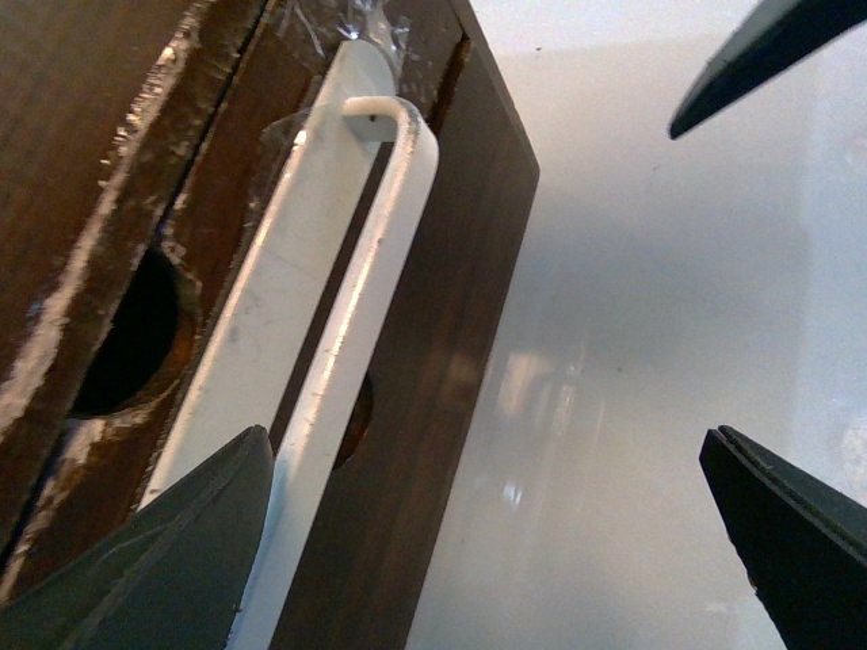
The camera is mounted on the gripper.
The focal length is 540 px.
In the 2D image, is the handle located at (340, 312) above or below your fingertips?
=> above
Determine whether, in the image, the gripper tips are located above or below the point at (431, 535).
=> above
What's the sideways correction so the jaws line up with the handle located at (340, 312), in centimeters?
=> 3.2 to the left
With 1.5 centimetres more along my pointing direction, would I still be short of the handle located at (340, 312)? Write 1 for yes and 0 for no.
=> 1
